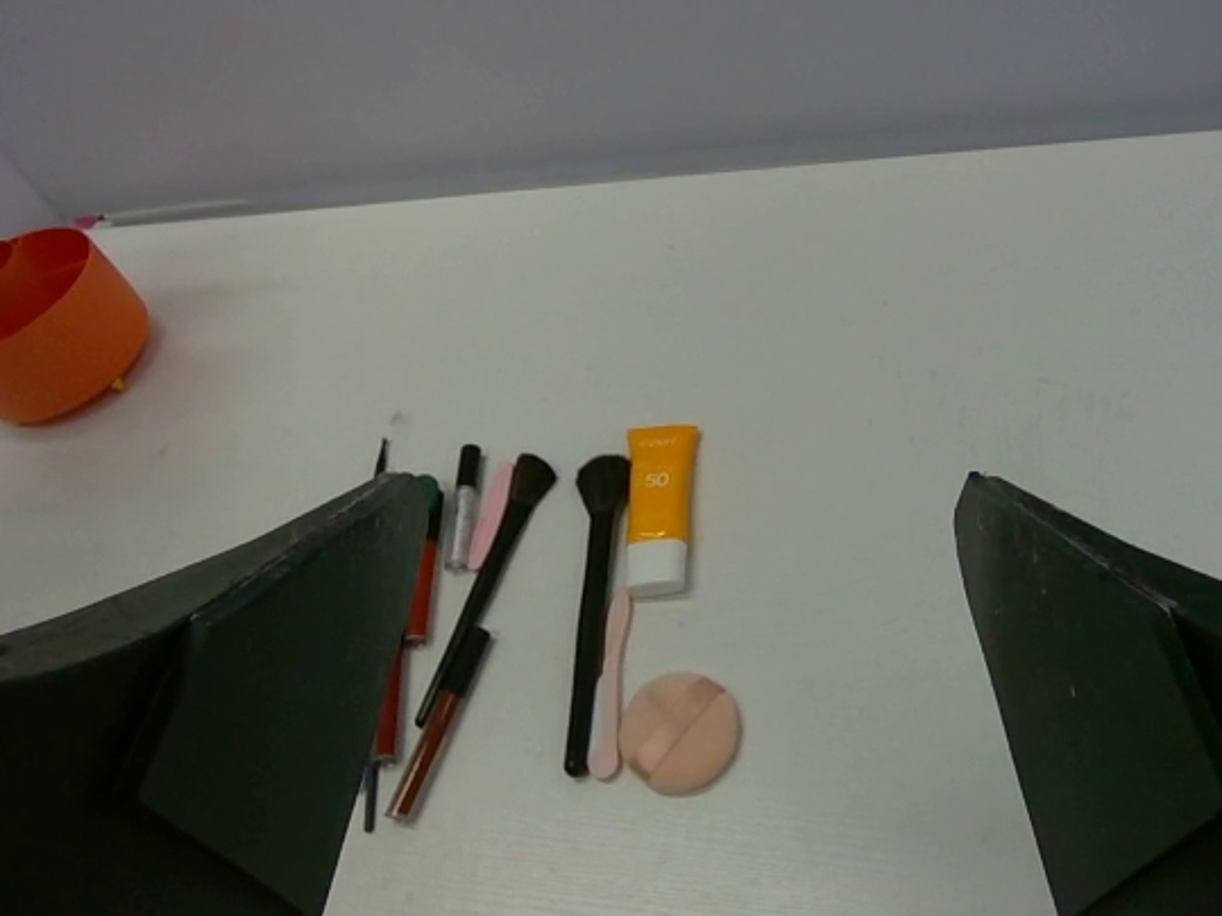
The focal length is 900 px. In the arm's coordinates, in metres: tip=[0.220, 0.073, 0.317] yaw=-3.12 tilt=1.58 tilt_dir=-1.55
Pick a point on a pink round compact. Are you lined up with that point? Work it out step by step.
Pink round compact: pixel (683, 722)
Where the gripper would land if it went straight down: (835, 896)
Offset right in the picture ≈ -0.067 m
Offset up in the picture ≈ 0.078 m
Picture right, in the arm's axes = (cos(yaw), sin(yaw)) = (cos(-3.12), sin(-3.12)) = (-1.000, -0.022)
Picture up, in the arm's axes = (-sin(yaw), cos(yaw)) = (0.022, -1.000)
Move = offset right × picture right + offset up × picture up = -0.067 × (-1.000, -0.022) + 0.078 × (0.022, -1.000) = (0.069, -0.077) m
Goal = tip + move = (0.220, 0.073) + (0.069, -0.077) = (0.289, -0.004) m
Distance to move = √(0.069² + (-0.077)²) = 0.103 m
Lined up (within 0.02 m)? 0.103 ≥ 0.02, so no
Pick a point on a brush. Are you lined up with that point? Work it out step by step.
Brush: pixel (604, 484)
Where the gripper would land if it went straight down: (835, 896)
Offset right in the picture ≈ -0.115 m
Offset up in the picture ≈ 0.223 m
Picture right, in the arm's axes = (cos(yaw), sin(yaw)) = (cos(-3.12), sin(-3.12)) = (-1.000, -0.022)
Picture up, in the arm's axes = (-sin(yaw), cos(yaw)) = (0.022, -1.000)
Move = offset right × picture right + offset up × picture up = -0.115 × (-1.000, -0.022) + 0.223 × (0.022, -1.000) = (0.120, -0.220) m
Goal = tip + move = (0.220, 0.073) + (0.120, -0.220) = (0.340, -0.147) m
Distance to move = √(0.120² + (-0.220)²) = 0.251 m
Lined up (within 0.02 m)? 0.251 ≥ 0.02, so no
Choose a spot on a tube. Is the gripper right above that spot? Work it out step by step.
Tube: pixel (663, 452)
Where the gripper would land if it went straight down: (835, 896)
Offset right in the picture ≈ -0.079 m
Offset up in the picture ≈ 0.240 m
Picture right, in the arm's axes = (cos(yaw), sin(yaw)) = (cos(-3.12), sin(-3.12)) = (-1.000, -0.022)
Picture up, in the arm's axes = (-sin(yaw), cos(yaw)) = (0.022, -1.000)
Move = offset right × picture right + offset up × picture up = -0.079 × (-1.000, -0.022) + 0.240 × (0.022, -1.000) = (0.084, -0.238) m
Goal = tip + move = (0.220, 0.073) + (0.084, -0.238) = (0.304, -0.165) m
Distance to move = √(0.084² + (-0.238)²) = 0.252 m
Lined up (within 0.02 m)? 0.252 ≥ 0.02, so no
